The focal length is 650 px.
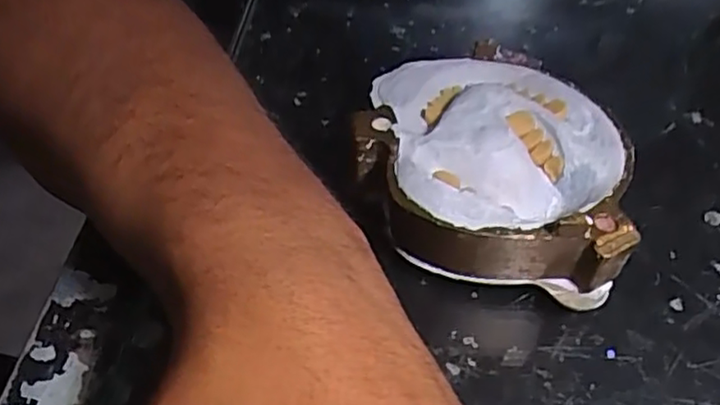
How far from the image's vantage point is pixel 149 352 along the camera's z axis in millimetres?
207

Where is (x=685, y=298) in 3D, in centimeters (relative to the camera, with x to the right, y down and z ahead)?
(11.3, 3.4, 23.4)

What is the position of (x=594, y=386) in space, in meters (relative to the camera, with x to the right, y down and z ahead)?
(0.073, 0.058, 0.205)

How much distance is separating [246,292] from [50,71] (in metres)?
0.13

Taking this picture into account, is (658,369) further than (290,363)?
Yes

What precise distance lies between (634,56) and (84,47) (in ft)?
0.85

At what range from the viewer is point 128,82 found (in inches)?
8.21

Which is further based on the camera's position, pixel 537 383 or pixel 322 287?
pixel 537 383

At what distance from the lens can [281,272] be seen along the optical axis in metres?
0.15

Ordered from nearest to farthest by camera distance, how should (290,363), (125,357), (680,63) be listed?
(290,363), (125,357), (680,63)

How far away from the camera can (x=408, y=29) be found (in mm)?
356

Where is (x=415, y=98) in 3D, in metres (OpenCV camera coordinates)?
(0.021, -0.039, 0.254)

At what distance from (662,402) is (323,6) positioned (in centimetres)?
26.1

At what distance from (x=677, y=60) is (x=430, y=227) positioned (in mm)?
199

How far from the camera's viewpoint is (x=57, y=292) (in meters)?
0.22

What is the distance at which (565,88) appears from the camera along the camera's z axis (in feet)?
0.85

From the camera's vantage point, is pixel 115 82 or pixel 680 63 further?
pixel 680 63

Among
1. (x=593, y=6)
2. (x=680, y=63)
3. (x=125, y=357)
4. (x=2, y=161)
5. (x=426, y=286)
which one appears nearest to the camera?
(x=125, y=357)

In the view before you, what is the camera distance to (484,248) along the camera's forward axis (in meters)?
0.21

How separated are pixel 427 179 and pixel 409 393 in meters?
0.10

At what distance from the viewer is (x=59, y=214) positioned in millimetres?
1200

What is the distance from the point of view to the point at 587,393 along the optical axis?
7.95 inches

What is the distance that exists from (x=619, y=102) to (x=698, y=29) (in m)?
0.11
